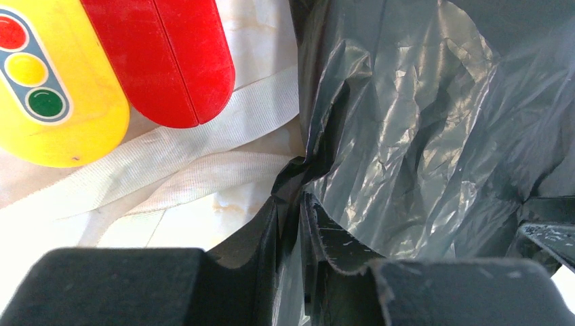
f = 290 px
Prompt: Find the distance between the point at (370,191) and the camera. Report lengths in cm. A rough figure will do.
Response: Approximately 20 cm

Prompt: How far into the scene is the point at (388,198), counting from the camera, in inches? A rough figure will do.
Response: Approximately 9 in

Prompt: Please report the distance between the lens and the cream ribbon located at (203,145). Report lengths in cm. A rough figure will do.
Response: Approximately 14 cm

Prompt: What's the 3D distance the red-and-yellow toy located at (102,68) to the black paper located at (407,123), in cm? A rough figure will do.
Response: Approximately 18 cm

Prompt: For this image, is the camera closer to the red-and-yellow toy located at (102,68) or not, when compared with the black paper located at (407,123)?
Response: Yes

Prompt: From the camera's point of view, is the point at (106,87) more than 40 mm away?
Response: Yes

